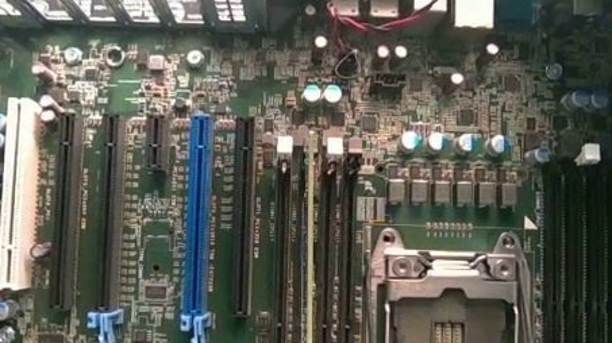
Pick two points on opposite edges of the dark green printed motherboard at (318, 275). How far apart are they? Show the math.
True size ≈ 26.0 cm
Endpoints: (32, 280), (590, 272)
Apparent size = √((590 − 32)² + (280 − 272)²) = 558 px
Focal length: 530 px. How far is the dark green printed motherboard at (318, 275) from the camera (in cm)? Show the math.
Depth = focal length × true size ÷ apparent size = 530 × 26.0 ÷ 558 = 24.7 cm
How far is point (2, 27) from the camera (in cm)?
25.4
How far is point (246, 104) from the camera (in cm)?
25.3
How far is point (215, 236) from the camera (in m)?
0.248
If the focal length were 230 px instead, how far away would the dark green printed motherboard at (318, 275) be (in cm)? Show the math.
Depth = focal length × true size ÷ apparent size = 230 × 26.0 ÷ 558 = 10.7 cm
